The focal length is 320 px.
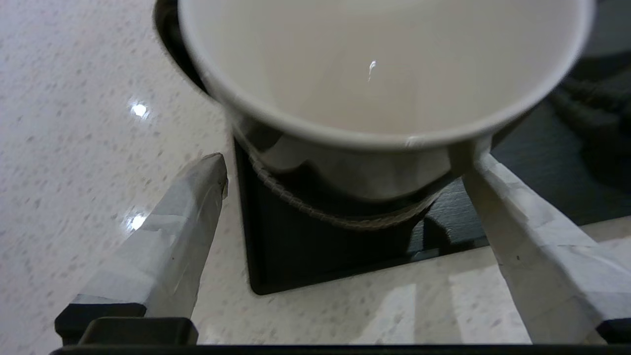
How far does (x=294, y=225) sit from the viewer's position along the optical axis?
0.518 ft

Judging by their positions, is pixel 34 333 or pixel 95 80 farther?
pixel 95 80

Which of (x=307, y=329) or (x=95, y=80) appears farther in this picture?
(x=95, y=80)

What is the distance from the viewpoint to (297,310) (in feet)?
0.484

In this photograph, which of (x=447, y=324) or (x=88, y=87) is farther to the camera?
(x=88, y=87)

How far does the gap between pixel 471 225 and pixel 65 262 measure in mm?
206

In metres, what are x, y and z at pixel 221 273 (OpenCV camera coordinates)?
(-0.046, 0.045, 0.157)

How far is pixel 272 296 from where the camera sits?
0.151 m

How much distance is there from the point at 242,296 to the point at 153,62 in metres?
0.165

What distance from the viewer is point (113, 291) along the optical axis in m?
0.077

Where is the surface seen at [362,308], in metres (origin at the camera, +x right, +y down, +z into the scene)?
(0.021, 0.058, 0.146)

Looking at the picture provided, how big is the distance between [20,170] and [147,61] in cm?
10.0

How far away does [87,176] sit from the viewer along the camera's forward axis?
0.601ft

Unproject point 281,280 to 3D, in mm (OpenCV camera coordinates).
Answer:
(-16, 46, 150)

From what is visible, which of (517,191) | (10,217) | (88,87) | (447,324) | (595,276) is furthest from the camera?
(88,87)

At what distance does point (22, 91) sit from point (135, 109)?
0.084 m

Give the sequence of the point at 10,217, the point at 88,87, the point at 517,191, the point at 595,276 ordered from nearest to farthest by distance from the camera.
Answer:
the point at 595,276, the point at 517,191, the point at 10,217, the point at 88,87

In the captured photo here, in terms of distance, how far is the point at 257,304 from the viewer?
5.89 inches

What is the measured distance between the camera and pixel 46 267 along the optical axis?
16.4 cm

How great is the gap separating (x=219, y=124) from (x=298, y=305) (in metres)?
0.112

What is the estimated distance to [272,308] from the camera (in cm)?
14.9

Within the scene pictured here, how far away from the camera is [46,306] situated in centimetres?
15.6
